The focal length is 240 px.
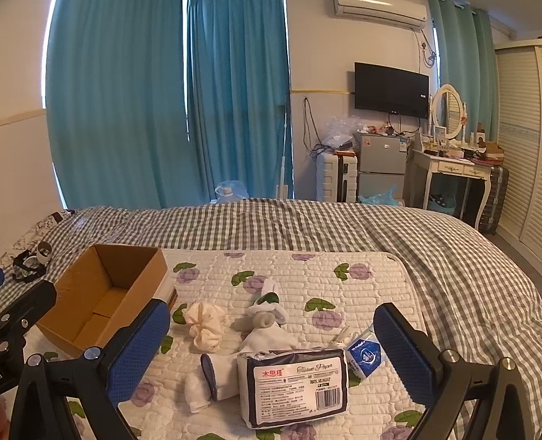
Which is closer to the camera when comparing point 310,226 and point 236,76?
point 310,226

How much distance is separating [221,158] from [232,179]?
0.741 feet

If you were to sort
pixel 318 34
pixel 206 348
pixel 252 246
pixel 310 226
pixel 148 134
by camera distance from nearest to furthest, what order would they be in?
pixel 206 348 < pixel 252 246 < pixel 310 226 < pixel 148 134 < pixel 318 34

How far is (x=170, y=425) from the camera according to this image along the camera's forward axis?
197 mm

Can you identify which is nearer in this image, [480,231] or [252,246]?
[252,246]

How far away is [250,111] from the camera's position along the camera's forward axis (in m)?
2.075

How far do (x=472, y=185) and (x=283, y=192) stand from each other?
193.5 cm

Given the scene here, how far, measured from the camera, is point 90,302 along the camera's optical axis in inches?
14.44

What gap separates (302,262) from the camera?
1.533 ft

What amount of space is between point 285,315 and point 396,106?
2141mm

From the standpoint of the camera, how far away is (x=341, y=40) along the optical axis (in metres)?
1.663

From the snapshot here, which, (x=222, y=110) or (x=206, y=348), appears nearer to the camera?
(x=206, y=348)

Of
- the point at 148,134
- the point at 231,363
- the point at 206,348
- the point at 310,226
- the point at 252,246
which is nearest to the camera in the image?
the point at 231,363

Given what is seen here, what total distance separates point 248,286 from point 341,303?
0.168 metres

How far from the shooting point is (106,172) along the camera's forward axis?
1.111m

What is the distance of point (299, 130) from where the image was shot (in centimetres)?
206.8

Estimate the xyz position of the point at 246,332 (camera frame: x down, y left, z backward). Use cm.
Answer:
(17.3, 3.9, -34.5)

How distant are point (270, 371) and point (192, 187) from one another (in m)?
2.143

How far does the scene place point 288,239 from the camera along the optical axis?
0.546 meters

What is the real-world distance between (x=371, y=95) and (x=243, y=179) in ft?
4.712

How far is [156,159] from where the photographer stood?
1.583m

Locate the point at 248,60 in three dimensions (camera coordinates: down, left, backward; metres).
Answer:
(-1.458, 0.209, -1.869)

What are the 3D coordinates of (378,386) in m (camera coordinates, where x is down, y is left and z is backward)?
(0.221, -0.145, -0.247)
